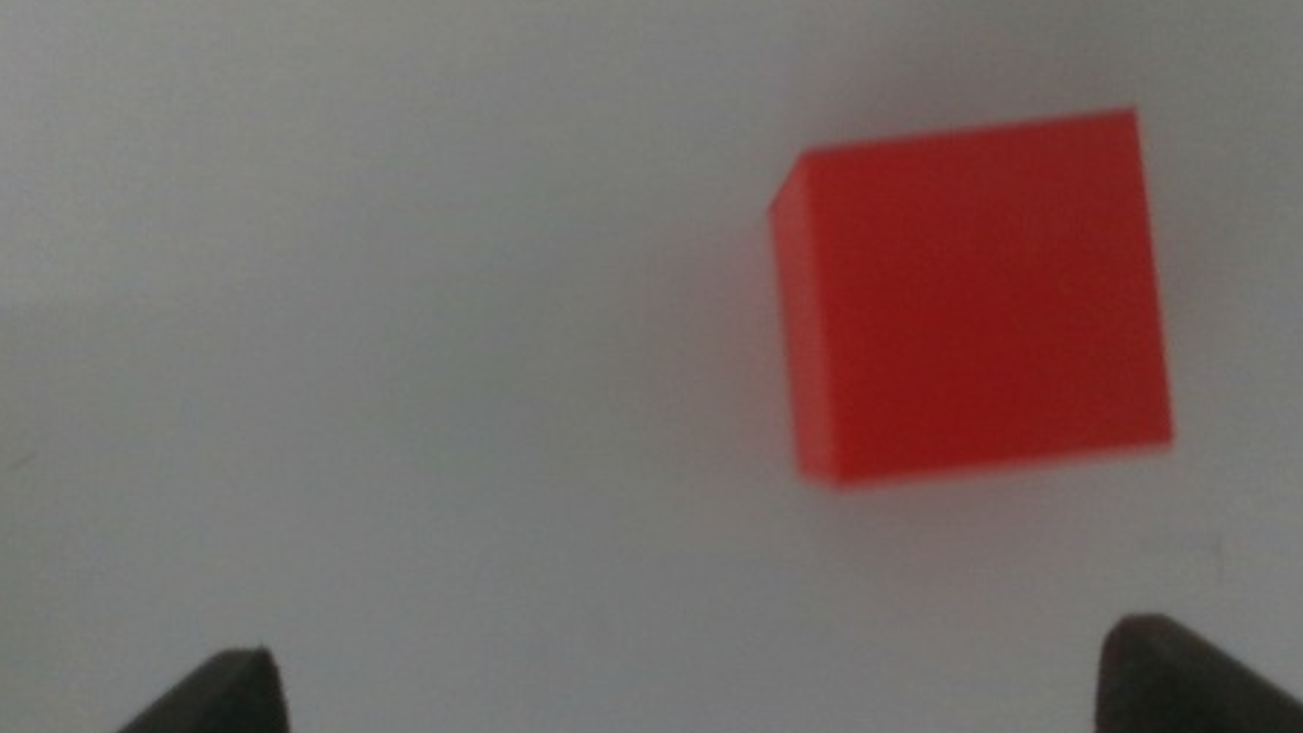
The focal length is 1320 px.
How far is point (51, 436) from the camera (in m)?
0.25
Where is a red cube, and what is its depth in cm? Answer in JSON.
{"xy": [977, 299], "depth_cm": 20.1}
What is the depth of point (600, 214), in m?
0.25
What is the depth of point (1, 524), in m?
0.25
